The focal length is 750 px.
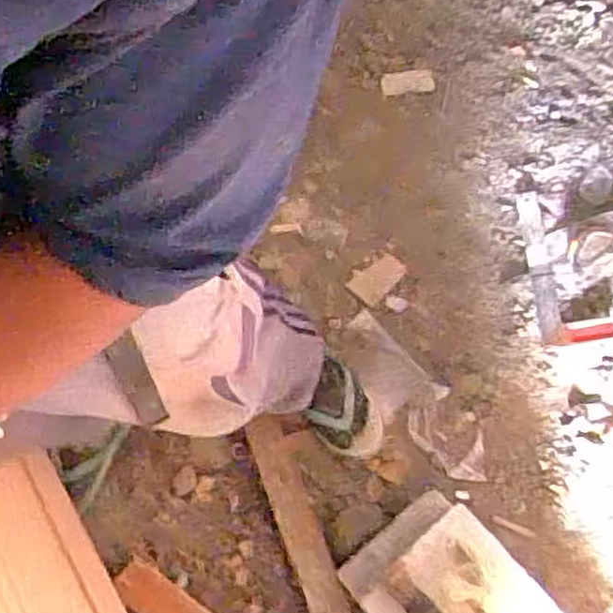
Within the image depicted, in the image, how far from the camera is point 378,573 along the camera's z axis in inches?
41.42

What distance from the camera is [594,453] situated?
1168mm

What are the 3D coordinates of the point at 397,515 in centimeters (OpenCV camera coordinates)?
(14.0, 32.0, 115.6)

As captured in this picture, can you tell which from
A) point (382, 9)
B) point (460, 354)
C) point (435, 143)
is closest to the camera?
point (460, 354)

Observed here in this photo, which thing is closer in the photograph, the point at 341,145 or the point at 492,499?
the point at 492,499

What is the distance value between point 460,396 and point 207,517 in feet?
1.512

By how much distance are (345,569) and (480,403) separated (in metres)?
0.344

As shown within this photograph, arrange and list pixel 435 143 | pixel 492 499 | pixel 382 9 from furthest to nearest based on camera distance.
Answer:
pixel 382 9, pixel 435 143, pixel 492 499

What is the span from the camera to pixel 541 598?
3.263ft

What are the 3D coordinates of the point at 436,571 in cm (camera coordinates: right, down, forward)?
(17.0, 34.8, 99.1)

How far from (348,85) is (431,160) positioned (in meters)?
0.267

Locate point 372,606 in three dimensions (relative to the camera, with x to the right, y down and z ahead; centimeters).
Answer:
(9.1, 41.4, 103.6)

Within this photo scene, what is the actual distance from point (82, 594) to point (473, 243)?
85.5cm

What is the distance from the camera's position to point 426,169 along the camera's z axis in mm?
1445

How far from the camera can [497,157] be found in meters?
1.380

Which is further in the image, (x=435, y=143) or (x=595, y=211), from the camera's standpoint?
(x=435, y=143)

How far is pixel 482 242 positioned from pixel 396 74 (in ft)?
1.363

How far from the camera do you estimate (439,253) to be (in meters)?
1.378

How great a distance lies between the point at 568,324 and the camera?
122.0 centimetres

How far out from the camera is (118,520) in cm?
117.1

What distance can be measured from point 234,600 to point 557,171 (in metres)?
0.892

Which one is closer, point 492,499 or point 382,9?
point 492,499

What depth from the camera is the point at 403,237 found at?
1418 millimetres
